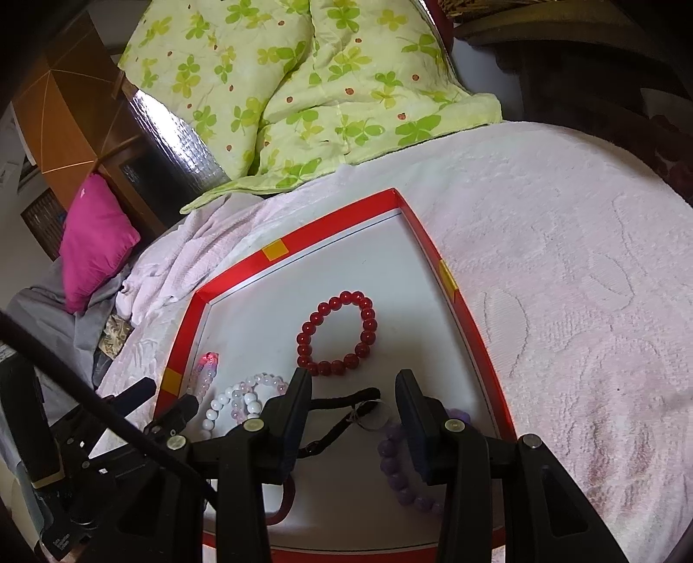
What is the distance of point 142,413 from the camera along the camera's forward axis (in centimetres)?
23.9

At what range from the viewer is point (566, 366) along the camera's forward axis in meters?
0.109

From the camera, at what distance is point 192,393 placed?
0.212m

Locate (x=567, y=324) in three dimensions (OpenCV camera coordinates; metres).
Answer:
(0.131, 0.012, 0.122)

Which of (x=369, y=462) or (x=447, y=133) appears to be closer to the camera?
(x=369, y=462)

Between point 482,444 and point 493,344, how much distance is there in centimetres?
8.5

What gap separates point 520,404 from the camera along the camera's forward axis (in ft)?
0.361

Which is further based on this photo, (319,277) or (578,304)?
(319,277)

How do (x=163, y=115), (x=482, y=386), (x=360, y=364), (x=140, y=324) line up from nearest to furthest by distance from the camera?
(x=482, y=386) → (x=360, y=364) → (x=140, y=324) → (x=163, y=115)

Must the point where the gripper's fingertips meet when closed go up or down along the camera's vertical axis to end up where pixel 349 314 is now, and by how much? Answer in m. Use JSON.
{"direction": "up", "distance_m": 0.030}

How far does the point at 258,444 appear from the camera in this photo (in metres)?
0.072

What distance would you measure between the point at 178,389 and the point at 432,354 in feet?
0.787

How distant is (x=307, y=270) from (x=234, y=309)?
93 millimetres

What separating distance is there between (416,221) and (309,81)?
0.610m

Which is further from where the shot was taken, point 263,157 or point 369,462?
point 263,157

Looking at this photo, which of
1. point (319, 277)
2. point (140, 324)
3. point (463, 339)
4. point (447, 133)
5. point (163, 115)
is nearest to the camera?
point (463, 339)

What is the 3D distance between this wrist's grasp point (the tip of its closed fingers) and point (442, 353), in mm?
53

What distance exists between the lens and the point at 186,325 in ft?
0.860

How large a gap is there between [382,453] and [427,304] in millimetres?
96

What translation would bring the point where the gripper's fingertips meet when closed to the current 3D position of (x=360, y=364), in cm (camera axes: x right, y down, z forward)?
(0.4, -0.1, 3.1)

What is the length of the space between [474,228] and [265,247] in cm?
20.3

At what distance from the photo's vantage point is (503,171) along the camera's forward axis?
24.2cm

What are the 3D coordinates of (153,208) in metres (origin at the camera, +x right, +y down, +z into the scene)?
(-0.686, -0.334, 0.688)

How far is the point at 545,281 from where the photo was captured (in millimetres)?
145

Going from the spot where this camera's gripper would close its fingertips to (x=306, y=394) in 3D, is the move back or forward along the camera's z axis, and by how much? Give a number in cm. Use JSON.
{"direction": "back", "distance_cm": 2.5}

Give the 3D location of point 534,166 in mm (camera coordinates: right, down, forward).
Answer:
(216, -163, 226)

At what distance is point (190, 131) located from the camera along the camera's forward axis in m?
0.629
